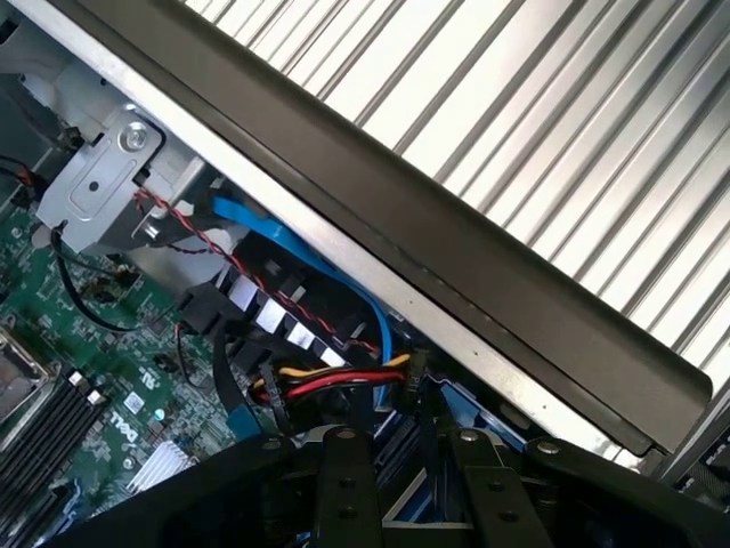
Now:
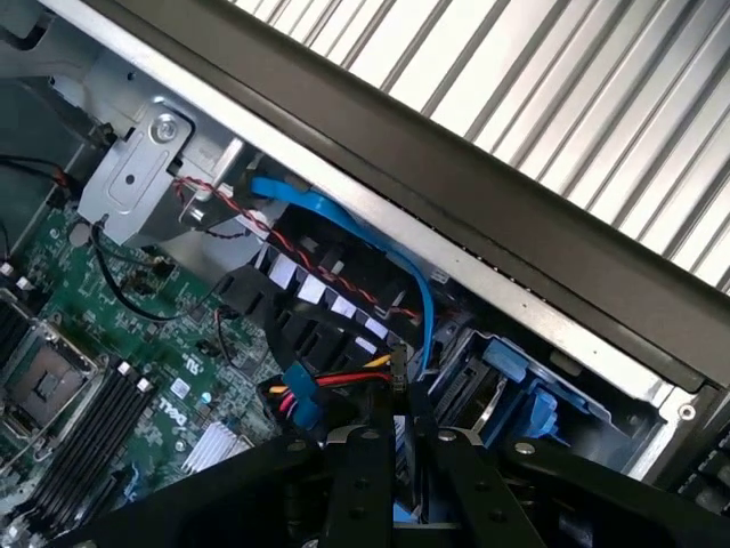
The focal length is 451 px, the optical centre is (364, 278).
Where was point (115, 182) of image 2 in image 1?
[78, 187]
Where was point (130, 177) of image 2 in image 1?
[94, 184]
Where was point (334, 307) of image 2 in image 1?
[292, 335]
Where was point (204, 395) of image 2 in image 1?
[158, 412]
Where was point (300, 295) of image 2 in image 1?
[259, 319]
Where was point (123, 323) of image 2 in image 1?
[80, 331]
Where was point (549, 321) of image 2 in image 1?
[500, 371]
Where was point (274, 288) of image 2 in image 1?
[232, 310]
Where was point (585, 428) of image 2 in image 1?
hidden
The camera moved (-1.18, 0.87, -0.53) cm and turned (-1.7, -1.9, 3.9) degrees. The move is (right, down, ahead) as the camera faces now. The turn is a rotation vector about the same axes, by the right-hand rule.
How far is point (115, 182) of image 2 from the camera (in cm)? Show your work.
Same point in image 1: (78, 187)
Lens distortion: small
Without the rotation = (78, 187) rotated by (1.7, 1.9, -3.9) degrees = (91, 194)
Parallax in x = 91 - 115 = -24 px
Pixels from centre = 91 - 364 = -273 px
Depth = (focal length * move right - pixels from centre * move ahead) / parallax = (451 * (-1.18) - (-273) * (-0.53)) / (-24) = (-532.18 - 144.69) / (-24) = -676.87 / (-24) = 28.2 cm
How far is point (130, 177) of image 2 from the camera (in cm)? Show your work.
Same point in image 1: (94, 184)
Lens distortion: small
Without the rotation = (94, 184) rotated by (1.7, 1.9, -3.9) degrees = (106, 190)
Parallax in x = 106 - 130 = -24 px
Pixels from centre = 106 - 364 = -258 px
Depth = (focal length * move right - pixels from centre * move ahead) / parallax = (451 * (-1.18) - (-258) * (-0.53)) / (-24) = (-532.18 - 136.74) / (-24) = -668.92 / (-24) = 27.9 cm
